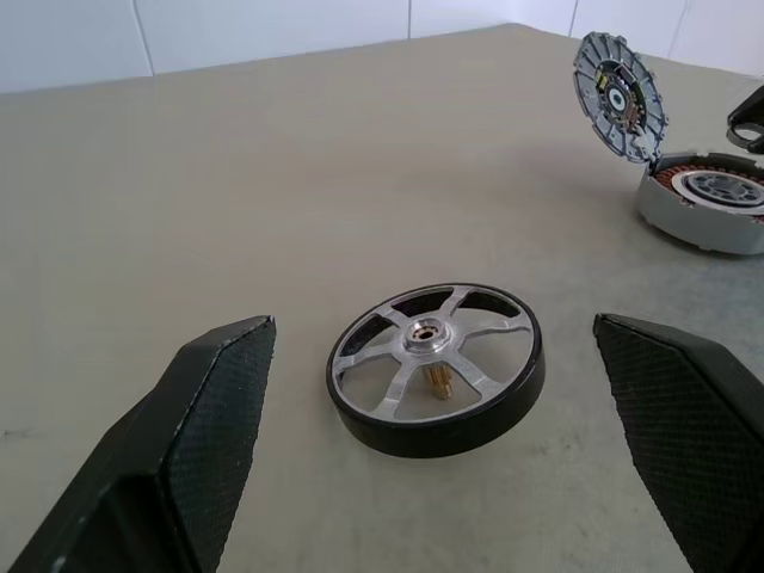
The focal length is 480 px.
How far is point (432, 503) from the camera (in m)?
0.15
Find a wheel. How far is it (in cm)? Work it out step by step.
Pixel: (427, 337)
Opposite edges: (335, 405), (541, 336)
Size in pixels = √((541 − 335)² + (405 − 336)²) = 217 px
Physical size ≈ 7.5 cm
Distance from the camera = focal length × physical size / size in pixels = 480 × 7.5 / 217 = 16.6 cm
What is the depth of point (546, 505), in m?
0.15
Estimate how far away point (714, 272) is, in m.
0.24
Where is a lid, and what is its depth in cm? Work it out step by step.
Pixel: (618, 98)
Opposite edges: (597, 33), (642, 161)
Size in pixels = √((642 − 597)² + (161 − 33)²) = 136 px
Physical size ≈ 7.8 cm
Distance from the camera = focal length × physical size / size in pixels = 480 × 7.8 / 136 = 27.5 cm
